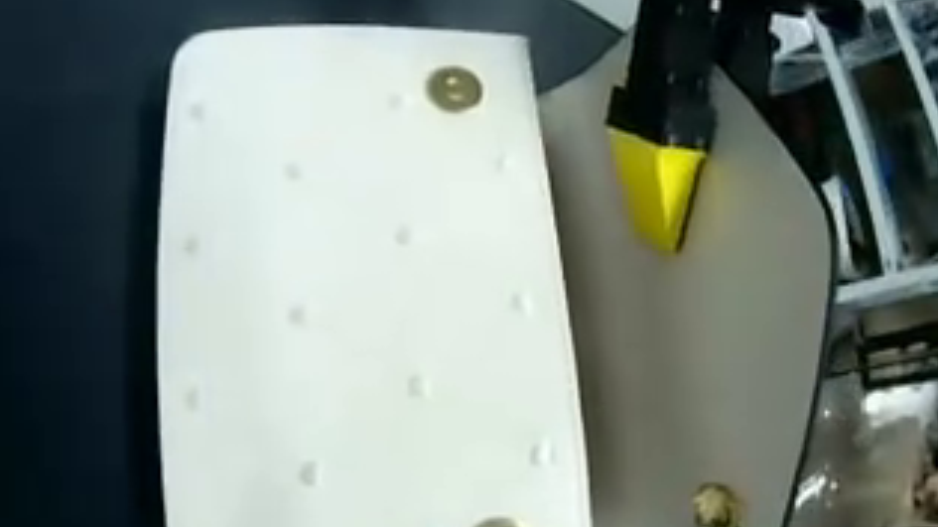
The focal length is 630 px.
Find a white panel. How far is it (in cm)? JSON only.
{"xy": [343, 337], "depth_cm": 18.9}
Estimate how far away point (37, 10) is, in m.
0.19
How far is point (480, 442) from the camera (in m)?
0.19
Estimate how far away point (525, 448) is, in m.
0.19
